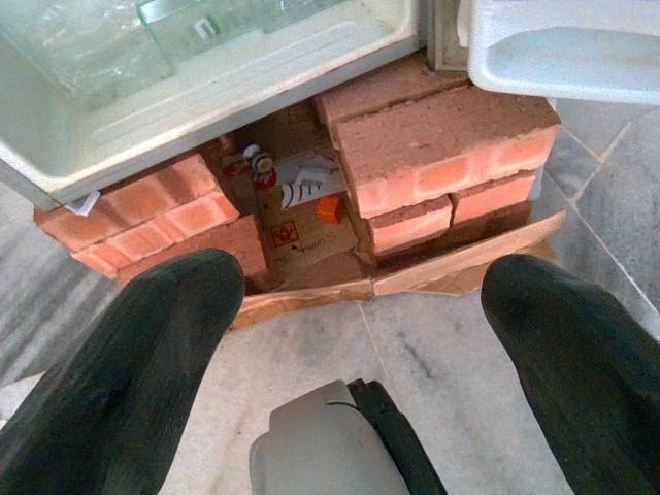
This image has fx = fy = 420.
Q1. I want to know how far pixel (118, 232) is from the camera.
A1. About 50 cm.

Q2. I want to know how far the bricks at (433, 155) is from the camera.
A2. About 39 cm.

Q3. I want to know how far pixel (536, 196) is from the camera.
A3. About 55 cm.

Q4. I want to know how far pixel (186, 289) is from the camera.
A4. About 7 cm.

